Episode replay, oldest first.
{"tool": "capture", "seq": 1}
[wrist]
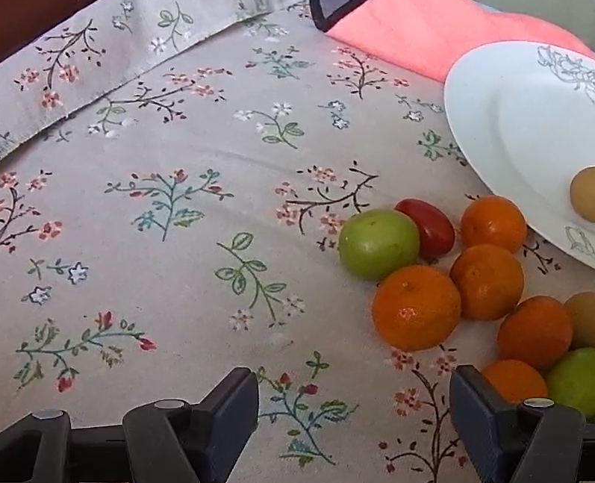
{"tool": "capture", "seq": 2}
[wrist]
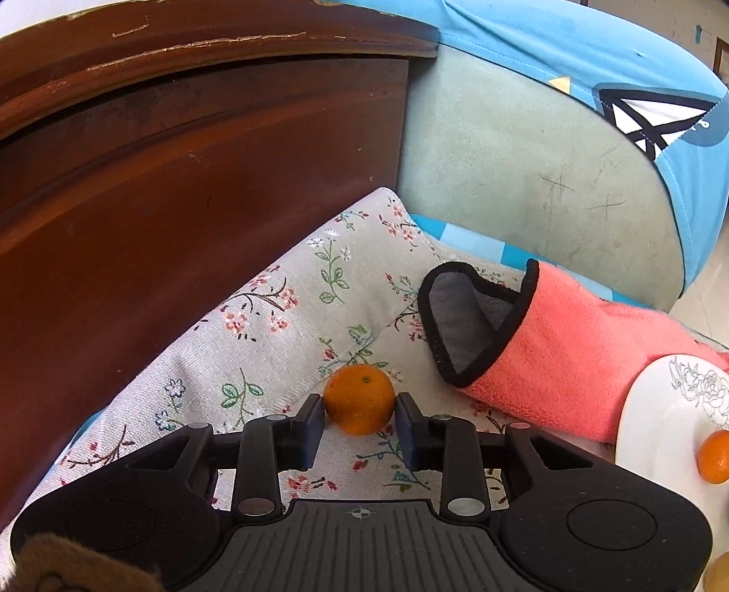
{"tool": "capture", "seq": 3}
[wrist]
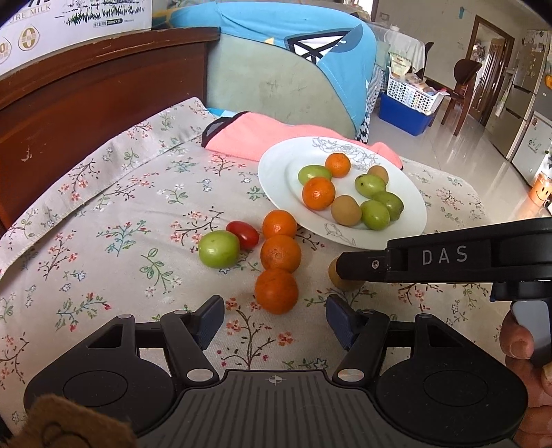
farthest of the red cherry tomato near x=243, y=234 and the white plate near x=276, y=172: white plate
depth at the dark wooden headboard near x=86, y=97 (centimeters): 21.3
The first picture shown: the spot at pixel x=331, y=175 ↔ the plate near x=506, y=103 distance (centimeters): 13.1
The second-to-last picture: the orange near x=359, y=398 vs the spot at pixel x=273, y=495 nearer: spot at pixel x=273, y=495
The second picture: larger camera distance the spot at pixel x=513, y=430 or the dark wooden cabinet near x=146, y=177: dark wooden cabinet near x=146, y=177
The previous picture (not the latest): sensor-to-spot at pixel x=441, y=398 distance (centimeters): 17.5
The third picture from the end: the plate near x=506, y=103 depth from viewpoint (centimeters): 31.8
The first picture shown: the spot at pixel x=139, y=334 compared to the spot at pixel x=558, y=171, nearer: spot at pixel x=139, y=334
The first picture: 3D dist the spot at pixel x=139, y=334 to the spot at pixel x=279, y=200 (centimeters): 9.0
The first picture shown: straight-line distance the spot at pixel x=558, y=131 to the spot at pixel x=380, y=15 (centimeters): 13.8
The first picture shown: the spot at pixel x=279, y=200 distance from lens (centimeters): 25.6
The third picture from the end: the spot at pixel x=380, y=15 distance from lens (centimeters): 34.5
